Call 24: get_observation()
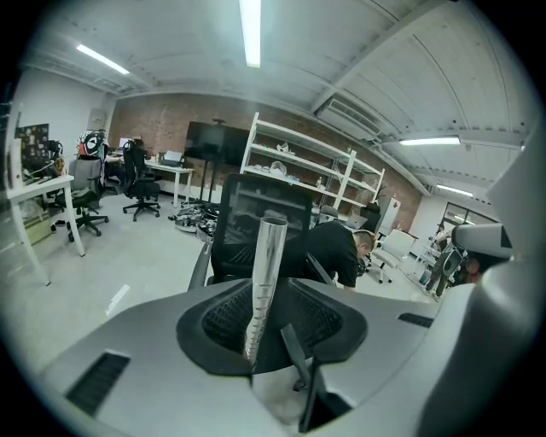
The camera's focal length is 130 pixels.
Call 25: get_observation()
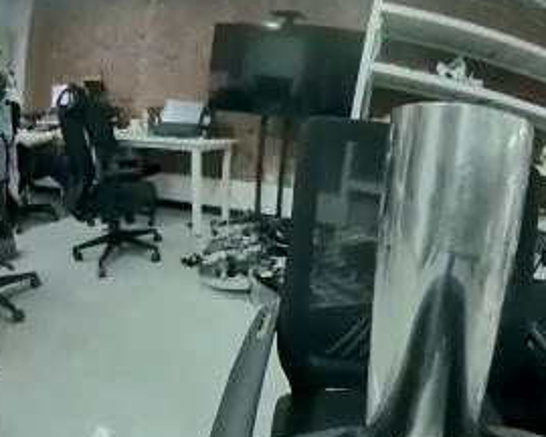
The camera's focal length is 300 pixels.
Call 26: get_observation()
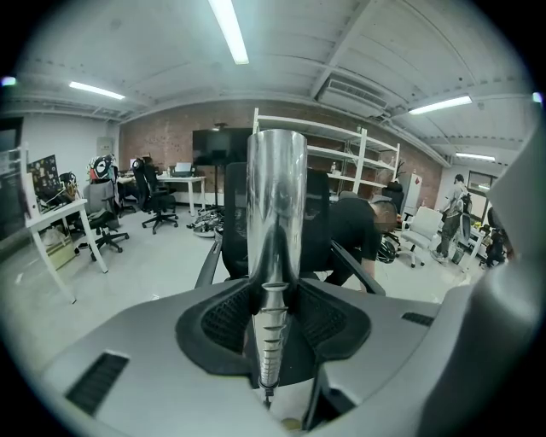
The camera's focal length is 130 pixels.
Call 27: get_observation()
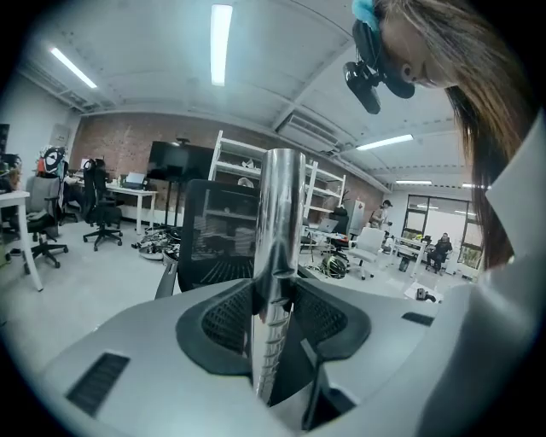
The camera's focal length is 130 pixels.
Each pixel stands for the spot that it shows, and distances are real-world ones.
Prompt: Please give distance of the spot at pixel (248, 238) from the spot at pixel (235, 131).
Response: I get 10.2 feet.

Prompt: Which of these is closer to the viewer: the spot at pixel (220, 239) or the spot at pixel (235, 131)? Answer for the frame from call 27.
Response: The spot at pixel (220, 239) is nearer.

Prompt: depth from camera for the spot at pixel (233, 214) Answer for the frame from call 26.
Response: Around 1.7 feet.

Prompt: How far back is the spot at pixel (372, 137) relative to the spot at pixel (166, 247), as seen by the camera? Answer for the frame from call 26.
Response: 3.6 feet.

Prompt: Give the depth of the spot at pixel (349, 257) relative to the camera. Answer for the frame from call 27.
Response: 9.7 feet or so.

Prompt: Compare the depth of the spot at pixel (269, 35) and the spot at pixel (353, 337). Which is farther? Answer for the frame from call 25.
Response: Farther: the spot at pixel (269, 35)

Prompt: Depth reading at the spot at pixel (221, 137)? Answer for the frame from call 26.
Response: I'd say 7.3 feet.

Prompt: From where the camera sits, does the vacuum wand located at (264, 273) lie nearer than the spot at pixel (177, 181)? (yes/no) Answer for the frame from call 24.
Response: Yes

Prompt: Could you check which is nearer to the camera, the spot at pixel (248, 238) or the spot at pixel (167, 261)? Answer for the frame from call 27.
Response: The spot at pixel (248, 238), it seems.

